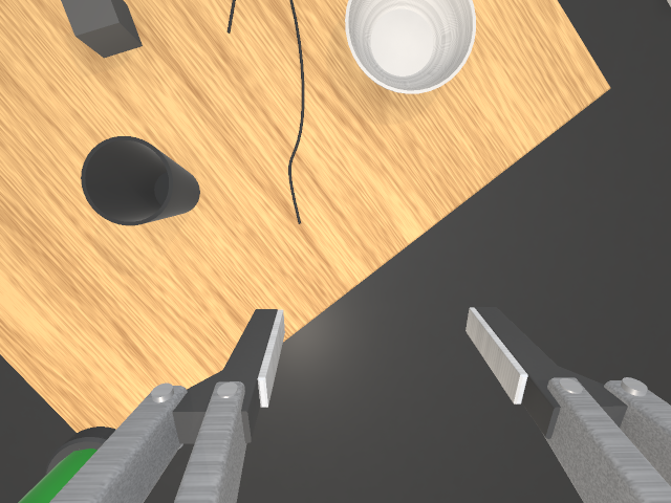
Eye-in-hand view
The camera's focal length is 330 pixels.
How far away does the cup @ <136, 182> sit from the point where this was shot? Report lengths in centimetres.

30.3 cm.

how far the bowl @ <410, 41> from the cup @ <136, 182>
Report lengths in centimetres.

29.8 cm.

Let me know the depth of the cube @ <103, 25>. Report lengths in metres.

0.281 m.

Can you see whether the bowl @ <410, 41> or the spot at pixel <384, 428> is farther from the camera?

The spot at pixel <384, 428>.

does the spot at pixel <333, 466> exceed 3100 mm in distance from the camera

No.

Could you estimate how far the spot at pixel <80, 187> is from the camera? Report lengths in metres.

0.330 m.

